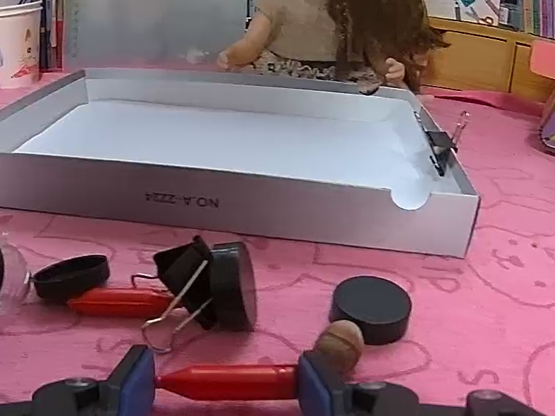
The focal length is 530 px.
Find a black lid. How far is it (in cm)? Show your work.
Position in the image: (374, 304)
Edge pixels: (332, 303), (409, 318)
Apparent span = √((409 - 332)² + (318 - 303)²) = 78 px
Actual span ≈ 3.2 cm
Distance from the camera = focal length · actual span / apparent span = 530 · 3.2 / 78 = 21.7 cm
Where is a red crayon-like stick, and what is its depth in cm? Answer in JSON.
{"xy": [197, 383], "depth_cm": 15.5}
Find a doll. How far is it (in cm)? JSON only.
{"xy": [338, 10], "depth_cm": 47.0}
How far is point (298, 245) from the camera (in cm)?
26.3
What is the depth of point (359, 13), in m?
0.45
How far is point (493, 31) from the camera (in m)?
0.53
